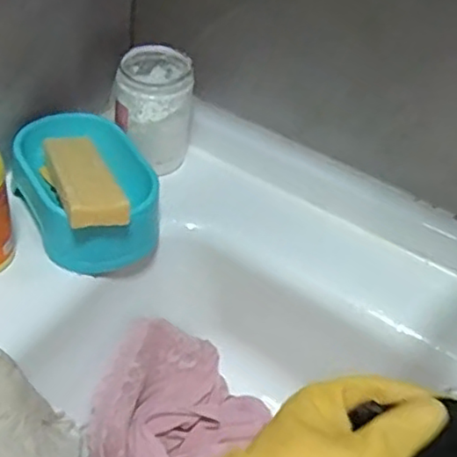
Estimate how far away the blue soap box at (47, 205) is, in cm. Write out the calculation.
Edge pixels: (86, 112), (86, 276)
Actual span ≈ 14.6 cm
Span in the image = 276 − 112 = 164 px
Focal length ≈ 630 px
Depth = focal length × actual span ÷ span in the image = 630 × 14.6 ÷ 164 = 56.1 cm
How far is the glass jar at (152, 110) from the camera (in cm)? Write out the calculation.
Edge pixels: (166, 46), (158, 176)
Actual span ≈ 12.7 cm
Span in the image = √((166 − 158)² + (176 − 46)²) = 130 px
Depth = focal length × actual span ÷ span in the image = 630 × 12.7 ÷ 130 = 61.5 cm
